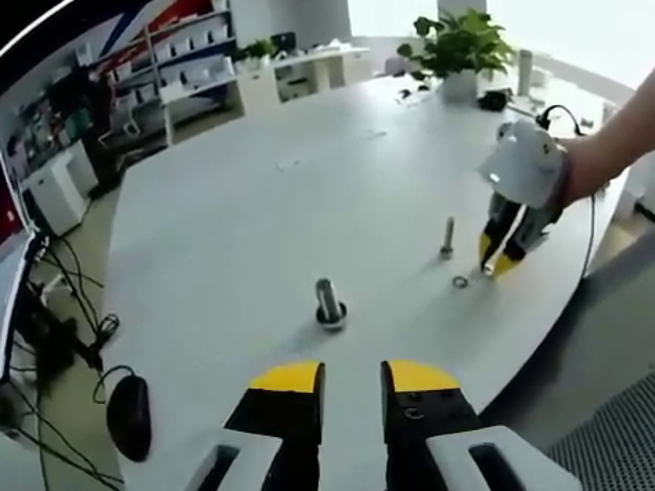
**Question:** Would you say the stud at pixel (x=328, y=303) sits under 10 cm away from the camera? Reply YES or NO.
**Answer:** NO

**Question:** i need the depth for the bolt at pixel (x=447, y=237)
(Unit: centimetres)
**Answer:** 36.0 cm

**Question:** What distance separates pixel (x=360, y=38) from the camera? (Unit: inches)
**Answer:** 139.7 in

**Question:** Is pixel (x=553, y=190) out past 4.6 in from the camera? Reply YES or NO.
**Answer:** YES

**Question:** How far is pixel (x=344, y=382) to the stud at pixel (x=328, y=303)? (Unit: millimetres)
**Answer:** 85 mm

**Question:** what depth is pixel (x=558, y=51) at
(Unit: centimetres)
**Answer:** 144.8 cm

